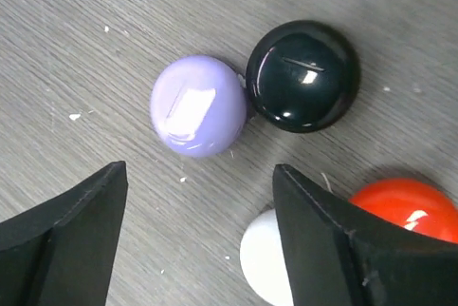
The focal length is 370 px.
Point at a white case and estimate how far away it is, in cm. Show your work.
Pixel: (271, 260)
Edges: (254, 218), (271, 304)
Size in the image = √((271 - 254)² + (304 - 218)²) = 88 px
Real size ≈ 4.4 cm
Depth = focal length × real size / size in the image = 370 × 4.4 / 88 = 18.5 cm
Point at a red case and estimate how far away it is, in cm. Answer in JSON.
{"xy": [409, 213], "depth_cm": 14.7}
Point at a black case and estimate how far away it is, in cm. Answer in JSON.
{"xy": [302, 75], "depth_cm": 15.3}
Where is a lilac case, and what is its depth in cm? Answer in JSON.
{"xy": [198, 105], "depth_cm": 17.2}
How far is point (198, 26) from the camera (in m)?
0.189
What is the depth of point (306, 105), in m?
0.155
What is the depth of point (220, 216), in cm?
20.2
